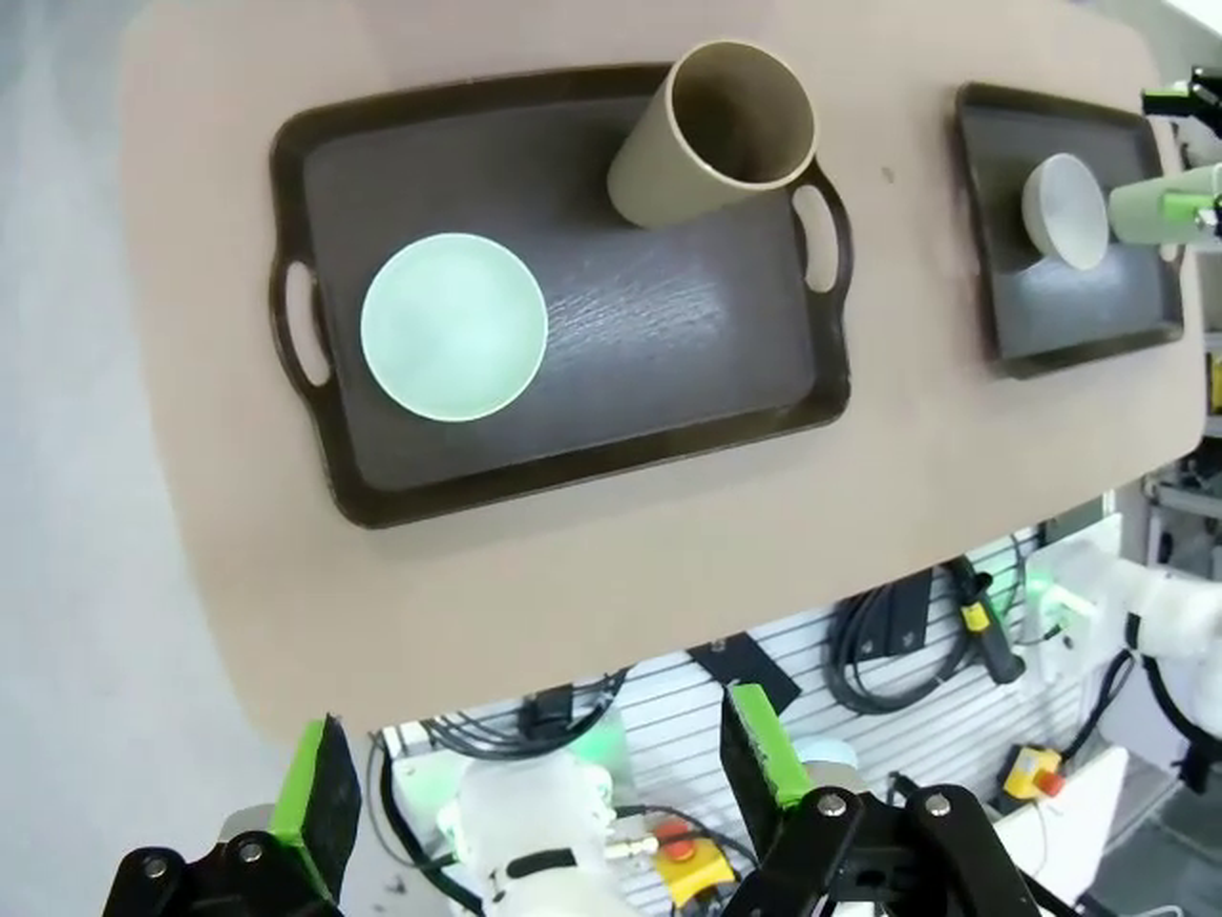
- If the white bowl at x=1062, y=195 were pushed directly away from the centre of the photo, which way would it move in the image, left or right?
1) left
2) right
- 2
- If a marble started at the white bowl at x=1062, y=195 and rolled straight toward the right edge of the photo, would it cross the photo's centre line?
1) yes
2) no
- 2
